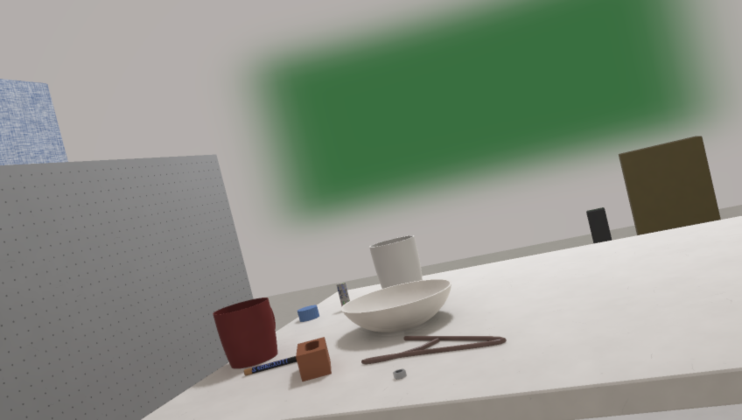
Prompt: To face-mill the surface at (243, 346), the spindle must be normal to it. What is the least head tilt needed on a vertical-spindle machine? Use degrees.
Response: 85°.

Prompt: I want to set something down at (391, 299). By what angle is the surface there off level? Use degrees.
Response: 52°.

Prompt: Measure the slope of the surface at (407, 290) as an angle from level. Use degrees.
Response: 61°.

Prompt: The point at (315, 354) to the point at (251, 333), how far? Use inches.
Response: 6.7in.

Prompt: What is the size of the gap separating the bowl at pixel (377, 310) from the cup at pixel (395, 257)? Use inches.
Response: 3.8in.

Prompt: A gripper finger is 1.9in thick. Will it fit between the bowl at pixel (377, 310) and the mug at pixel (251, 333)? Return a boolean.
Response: True

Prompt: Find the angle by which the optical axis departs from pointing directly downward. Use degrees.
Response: 88°.

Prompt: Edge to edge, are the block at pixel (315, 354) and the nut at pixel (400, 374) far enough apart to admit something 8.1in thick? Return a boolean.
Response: False

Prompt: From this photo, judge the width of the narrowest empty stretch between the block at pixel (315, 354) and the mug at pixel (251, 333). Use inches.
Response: 3.9in.

